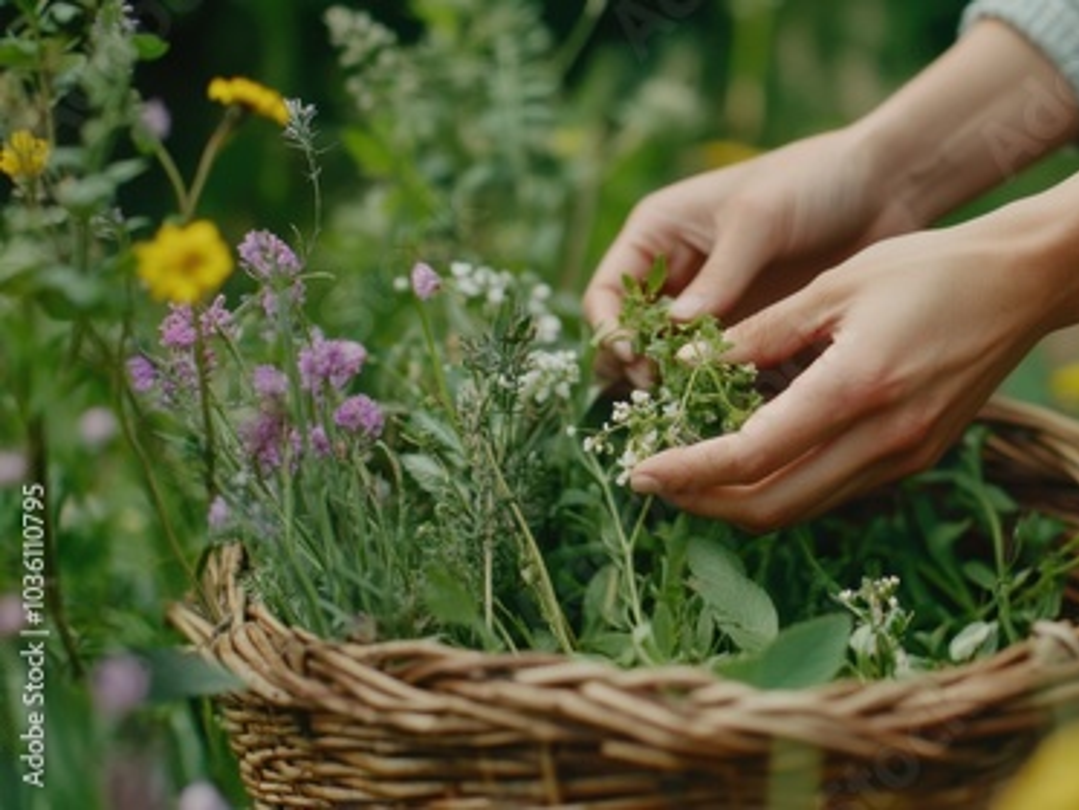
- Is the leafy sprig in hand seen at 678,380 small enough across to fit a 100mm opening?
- Yes
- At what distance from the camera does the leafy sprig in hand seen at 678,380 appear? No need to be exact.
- About 1011mm
